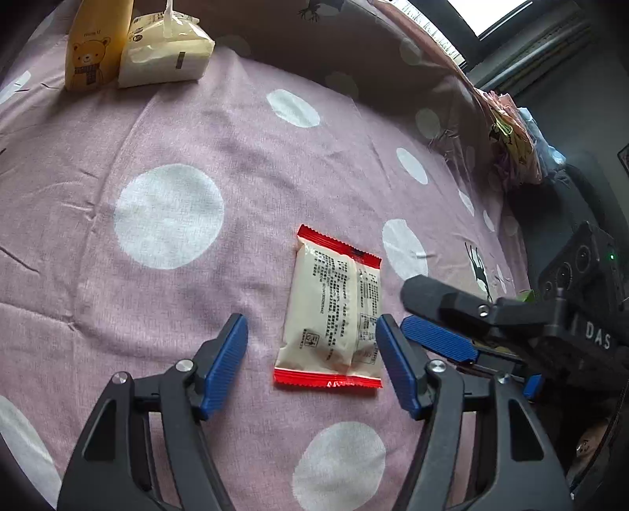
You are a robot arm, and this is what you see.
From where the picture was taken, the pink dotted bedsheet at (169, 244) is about 11.1 centimeters away.
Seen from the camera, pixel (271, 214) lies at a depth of 15.4 centimeters.
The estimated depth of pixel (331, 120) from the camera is 25.7 centimeters.
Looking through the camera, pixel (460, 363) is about 12.3 centimeters away.
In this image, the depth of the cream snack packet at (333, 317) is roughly 13.2 centimeters.
